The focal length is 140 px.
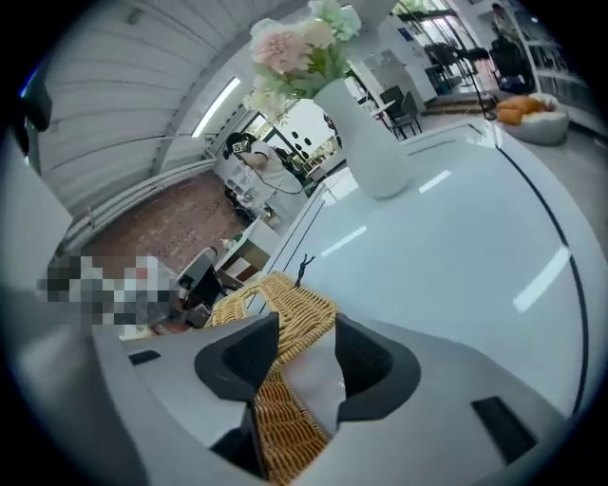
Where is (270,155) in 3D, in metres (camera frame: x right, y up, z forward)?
(-0.310, 0.760, 1.085)

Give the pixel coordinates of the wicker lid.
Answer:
(286, 289)

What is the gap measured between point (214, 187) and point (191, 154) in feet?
3.449

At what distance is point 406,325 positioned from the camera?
0.337 feet

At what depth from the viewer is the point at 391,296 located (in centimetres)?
13.1

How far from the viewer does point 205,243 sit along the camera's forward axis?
2.430m

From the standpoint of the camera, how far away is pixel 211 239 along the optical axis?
257.6 cm

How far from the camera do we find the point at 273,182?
3.837ft

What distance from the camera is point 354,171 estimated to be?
0.723 feet

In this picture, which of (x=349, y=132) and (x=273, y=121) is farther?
(x=273, y=121)

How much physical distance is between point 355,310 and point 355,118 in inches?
10.14

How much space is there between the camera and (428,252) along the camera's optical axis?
12.8 centimetres

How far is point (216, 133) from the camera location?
2.833 metres

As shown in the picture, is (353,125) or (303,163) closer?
(353,125)

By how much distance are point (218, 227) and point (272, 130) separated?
2.982 metres

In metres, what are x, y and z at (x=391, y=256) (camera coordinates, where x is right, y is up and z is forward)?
(0.105, -0.016, 0.161)

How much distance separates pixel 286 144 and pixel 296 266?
4.352 meters

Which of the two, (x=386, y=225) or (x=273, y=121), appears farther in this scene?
(x=273, y=121)
